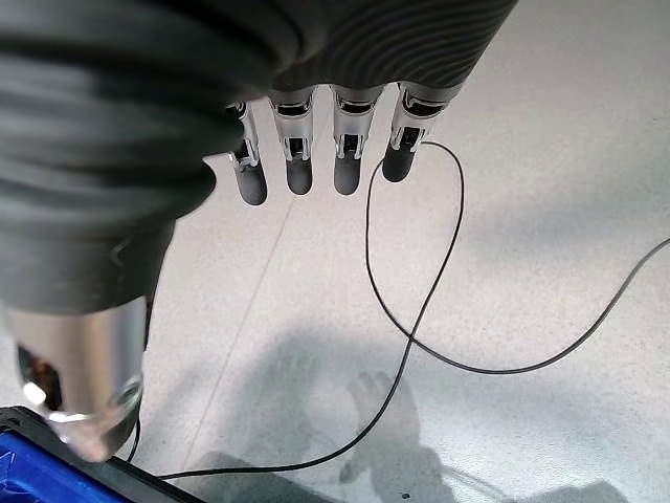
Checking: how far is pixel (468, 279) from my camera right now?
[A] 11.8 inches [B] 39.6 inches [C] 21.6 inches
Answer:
[C]
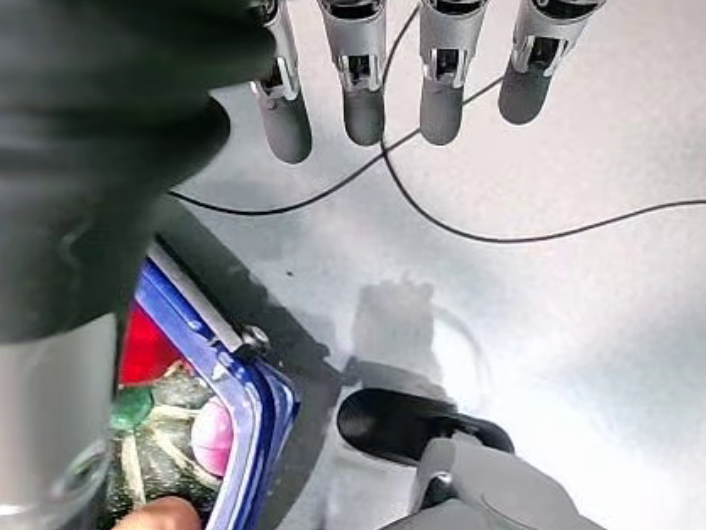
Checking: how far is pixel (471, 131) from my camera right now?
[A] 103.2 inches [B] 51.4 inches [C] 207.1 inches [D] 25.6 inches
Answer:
[D]
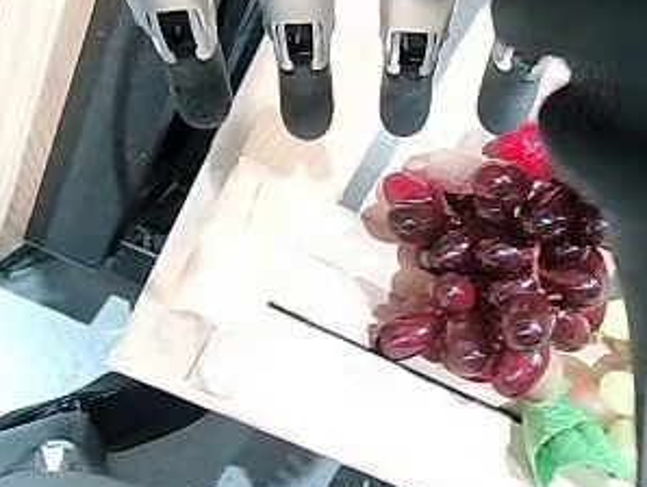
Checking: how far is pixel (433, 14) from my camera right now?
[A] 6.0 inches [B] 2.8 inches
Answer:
[A]
